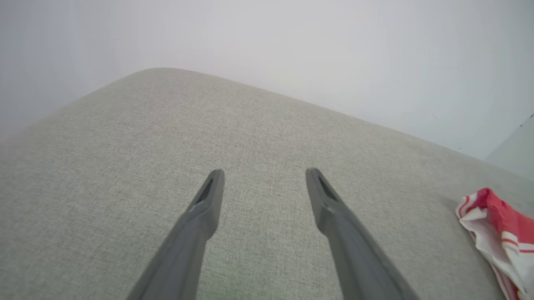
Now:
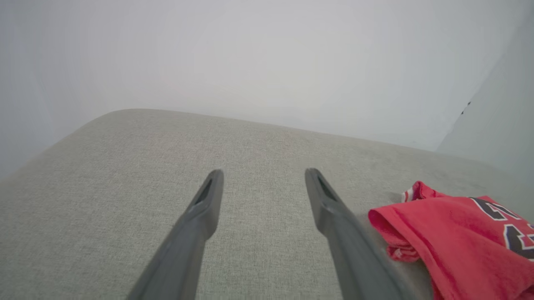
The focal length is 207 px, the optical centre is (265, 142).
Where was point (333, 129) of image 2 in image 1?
[374, 120]
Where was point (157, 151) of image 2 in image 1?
[198, 111]
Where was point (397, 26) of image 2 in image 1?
[472, 13]
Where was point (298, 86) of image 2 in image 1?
[346, 66]
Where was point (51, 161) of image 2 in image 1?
[95, 105]
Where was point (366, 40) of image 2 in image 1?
[432, 25]
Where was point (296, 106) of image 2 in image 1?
[339, 89]
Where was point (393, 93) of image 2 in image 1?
[449, 90]
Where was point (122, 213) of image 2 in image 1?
[163, 165]
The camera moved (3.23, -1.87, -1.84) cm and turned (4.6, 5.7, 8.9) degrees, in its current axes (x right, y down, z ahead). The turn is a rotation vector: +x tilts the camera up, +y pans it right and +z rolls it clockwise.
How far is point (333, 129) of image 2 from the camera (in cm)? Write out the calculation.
Match in image 1: (374, 120)
Lens distortion: small
Corrected for the turn = (374, 120) rotated by (-4.6, -5.7, -8.9) degrees = (345, 123)
Parallax in x = 345 − 333 = 12 px
Pixels from centre = 345 − 265 = 80 px
Depth = (focal length × move right − pixels from centre × move ahead) / parallax = (207 × 3.23 − 80 × (-1.84)) / 12 = (668.61 − (-147.2)) / 12 = 815.81 / 12 = 68.0 cm
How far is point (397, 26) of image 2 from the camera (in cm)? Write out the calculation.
Match in image 1: (472, 13)
Lens distortion: too large to triangulate
Depth by eye ≈ 53.6 cm
